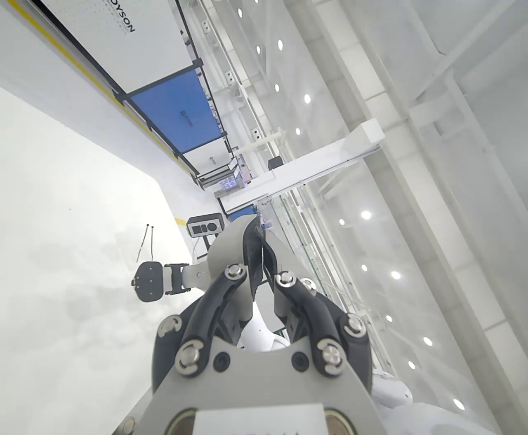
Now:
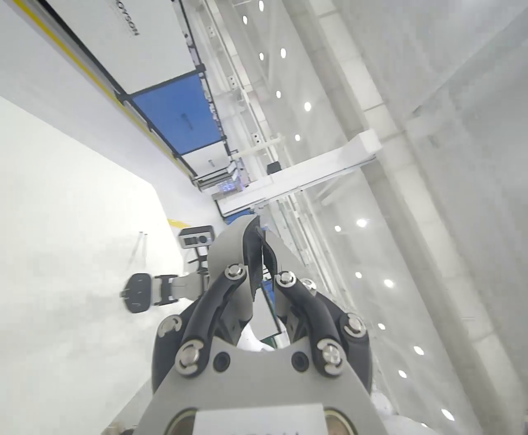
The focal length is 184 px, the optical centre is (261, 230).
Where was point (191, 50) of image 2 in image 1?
[187, 46]
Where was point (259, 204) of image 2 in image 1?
[262, 200]
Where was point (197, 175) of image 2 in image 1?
[199, 173]
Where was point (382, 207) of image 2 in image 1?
[387, 198]
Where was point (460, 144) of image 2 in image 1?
[466, 130]
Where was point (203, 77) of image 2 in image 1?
[201, 73]
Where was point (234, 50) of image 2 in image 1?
[230, 45]
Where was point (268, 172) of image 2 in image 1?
[269, 167]
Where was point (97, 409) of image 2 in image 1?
[112, 401]
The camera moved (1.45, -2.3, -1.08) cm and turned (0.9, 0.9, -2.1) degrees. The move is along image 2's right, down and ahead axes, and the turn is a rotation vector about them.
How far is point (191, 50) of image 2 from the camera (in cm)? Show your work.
Match in image 1: (187, 46)
Lens distortion: small
With the camera's turn undone = (187, 46) rotated by (-0.9, -0.9, 2.1) degrees = (191, 48)
Shift in y = 48 - 50 = -2 px, too small to triangulate
Depth by eye ≈ 185.3 cm
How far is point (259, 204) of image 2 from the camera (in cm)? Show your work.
Match in image 1: (262, 200)
Lens distortion: small
With the camera's turn undone = (262, 200) rotated by (-0.9, -0.9, 2.1) degrees = (260, 203)
Shift in x = 260 - 259 = 1 px, too small to triangulate
Depth by eye ≈ 427.1 cm
